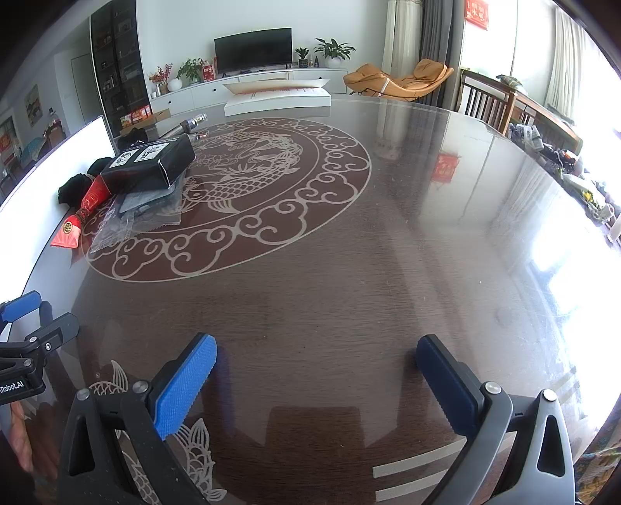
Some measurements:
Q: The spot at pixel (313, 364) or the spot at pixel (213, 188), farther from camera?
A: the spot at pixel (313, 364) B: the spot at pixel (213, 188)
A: B
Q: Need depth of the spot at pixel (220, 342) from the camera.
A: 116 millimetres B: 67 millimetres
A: A
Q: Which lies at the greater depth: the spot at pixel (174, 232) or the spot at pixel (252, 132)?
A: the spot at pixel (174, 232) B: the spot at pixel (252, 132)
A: B
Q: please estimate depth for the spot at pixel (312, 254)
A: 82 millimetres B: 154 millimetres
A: B
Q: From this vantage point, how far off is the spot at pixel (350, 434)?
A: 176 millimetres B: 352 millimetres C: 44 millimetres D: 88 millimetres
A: D
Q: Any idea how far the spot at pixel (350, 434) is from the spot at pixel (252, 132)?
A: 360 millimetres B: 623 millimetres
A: A
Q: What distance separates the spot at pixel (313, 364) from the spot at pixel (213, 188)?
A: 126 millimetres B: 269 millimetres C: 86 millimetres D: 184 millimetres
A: D
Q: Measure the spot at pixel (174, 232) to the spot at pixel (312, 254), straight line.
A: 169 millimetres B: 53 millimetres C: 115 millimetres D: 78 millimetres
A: C
